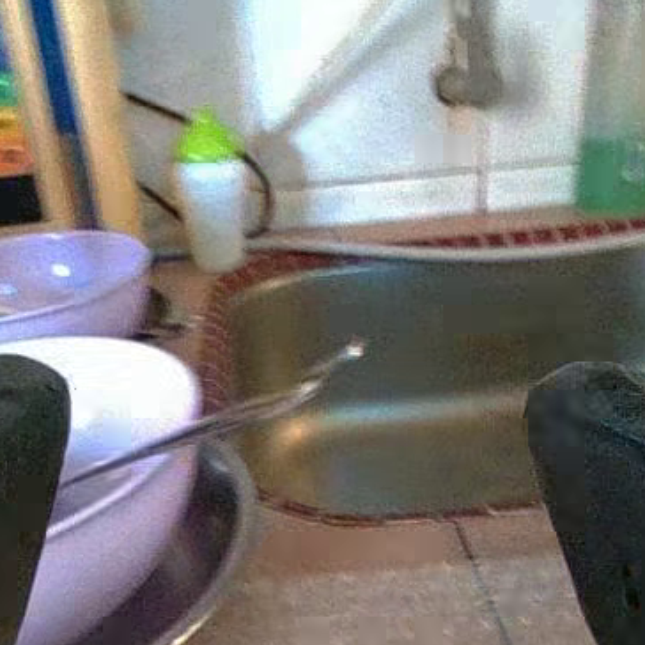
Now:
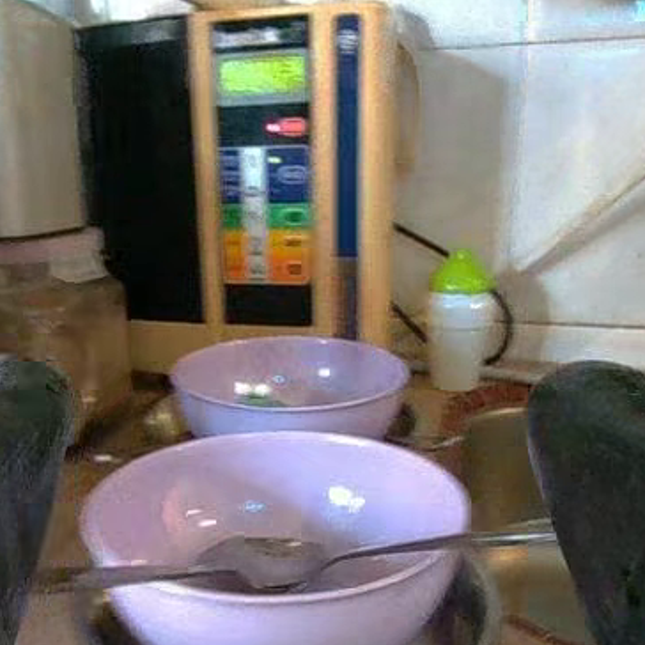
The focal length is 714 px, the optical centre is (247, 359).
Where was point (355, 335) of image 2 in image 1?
[94, 224]
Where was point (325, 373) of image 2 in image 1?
[59, 271]
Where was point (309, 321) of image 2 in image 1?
[39, 216]
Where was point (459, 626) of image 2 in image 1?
[215, 526]
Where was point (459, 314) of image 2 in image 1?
[210, 185]
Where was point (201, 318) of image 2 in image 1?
out of view
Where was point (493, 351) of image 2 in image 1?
[255, 222]
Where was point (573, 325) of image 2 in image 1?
[330, 183]
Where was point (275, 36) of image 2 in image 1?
out of view
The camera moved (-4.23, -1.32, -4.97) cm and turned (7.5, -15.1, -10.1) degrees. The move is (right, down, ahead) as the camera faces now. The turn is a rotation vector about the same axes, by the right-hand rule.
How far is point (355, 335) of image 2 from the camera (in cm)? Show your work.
Same point in image 1: (94, 224)
Lens distortion: small
Corrected for the turn = (94, 224) rotated by (-7.5, 15.1, 10.1) degrees = (302, 313)
Parallax in x = 302 - 355 = -53 px
Pixels from centre = 302 - 247 = 55 px
Depth = (focal length × move right - pixels from centre × move ahead) / parallax = (714 × (-4.23) - 55 × (-4.97)) / (-53) = (-3020.22 - (-273.35)) / (-53) = -2746.87 / (-53) = 51.8 cm
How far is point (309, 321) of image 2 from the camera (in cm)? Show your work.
Same point in image 1: (39, 216)
Lens distortion: small
Corrected for the turn = (39, 216) rotated by (-7.5, 15.1, 10.1) degrees = (253, 299)
Parallax in x = 253 - 309 = -56 px
Pixels from centre = 253 - 247 = 6 px
Depth = (focal length × move right - pixels from centre × move ahead) / parallax = (714 × (-4.23) - 6 × (-4.97)) / (-56) = (-3020.22 - (-29.82)) / (-56) = -2990.4 / (-56) = 53.4 cm
